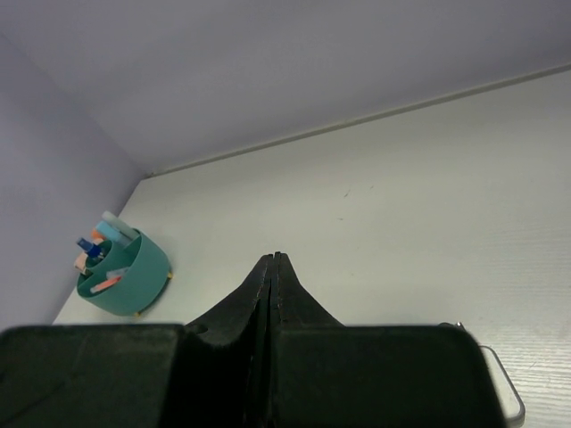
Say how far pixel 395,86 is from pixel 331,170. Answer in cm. 20.6 centimetres
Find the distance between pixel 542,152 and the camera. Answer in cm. 47.6 centimetres
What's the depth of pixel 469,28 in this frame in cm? 56.1 centimetres
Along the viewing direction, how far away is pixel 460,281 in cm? 41.7 centimetres
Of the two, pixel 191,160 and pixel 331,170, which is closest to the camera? pixel 331,170
